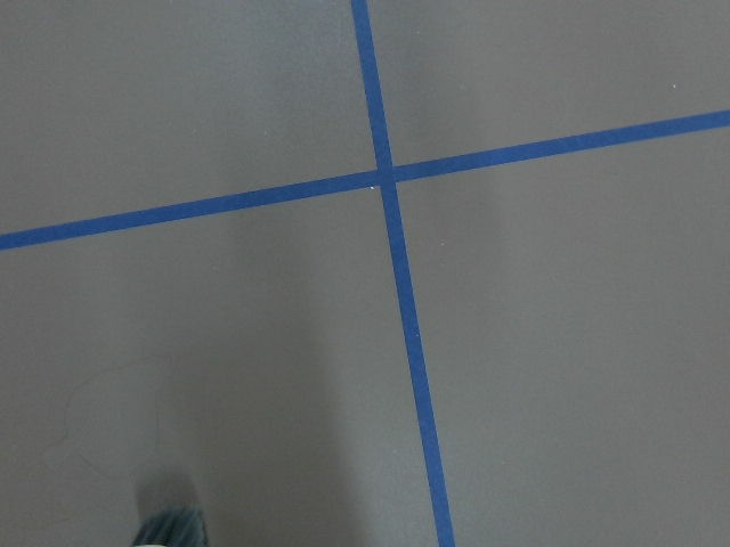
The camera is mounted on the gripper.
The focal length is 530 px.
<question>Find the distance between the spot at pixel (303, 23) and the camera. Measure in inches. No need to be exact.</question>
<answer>13 in</answer>
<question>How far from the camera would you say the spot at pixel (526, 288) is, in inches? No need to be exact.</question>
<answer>13 in</answer>
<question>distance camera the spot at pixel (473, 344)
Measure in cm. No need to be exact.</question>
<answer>33 cm</answer>
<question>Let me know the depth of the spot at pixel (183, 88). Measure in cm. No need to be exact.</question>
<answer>33 cm</answer>
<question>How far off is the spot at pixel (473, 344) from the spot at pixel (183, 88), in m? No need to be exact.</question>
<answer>0.24 m</answer>
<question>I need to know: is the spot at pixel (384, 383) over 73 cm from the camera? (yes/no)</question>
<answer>no</answer>
